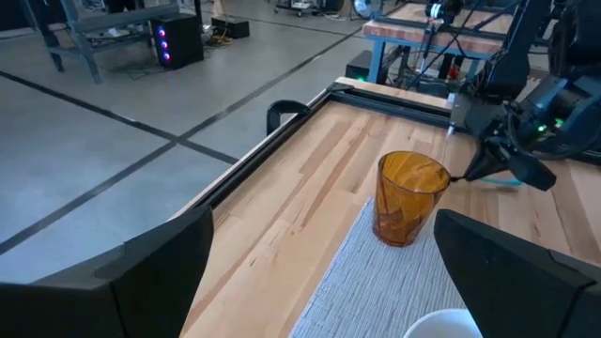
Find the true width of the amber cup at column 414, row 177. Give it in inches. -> 3.1 in.
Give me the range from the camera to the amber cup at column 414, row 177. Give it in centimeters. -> 44.2 cm.
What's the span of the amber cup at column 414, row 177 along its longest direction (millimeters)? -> 135 mm.
